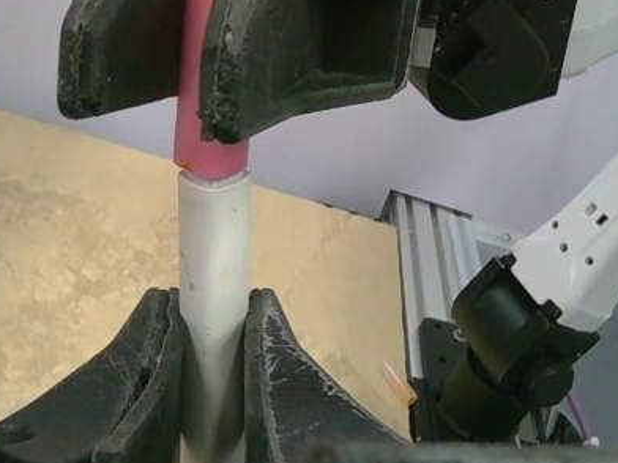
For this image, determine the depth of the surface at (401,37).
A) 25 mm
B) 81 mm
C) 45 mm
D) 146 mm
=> D) 146 mm
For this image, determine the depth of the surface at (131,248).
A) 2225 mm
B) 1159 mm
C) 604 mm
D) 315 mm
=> C) 604 mm
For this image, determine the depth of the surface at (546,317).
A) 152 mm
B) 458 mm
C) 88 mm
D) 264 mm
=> B) 458 mm
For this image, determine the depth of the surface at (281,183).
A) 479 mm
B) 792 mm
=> B) 792 mm
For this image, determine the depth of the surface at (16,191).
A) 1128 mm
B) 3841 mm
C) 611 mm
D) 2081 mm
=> C) 611 mm
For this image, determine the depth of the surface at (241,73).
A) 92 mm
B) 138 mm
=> A) 92 mm
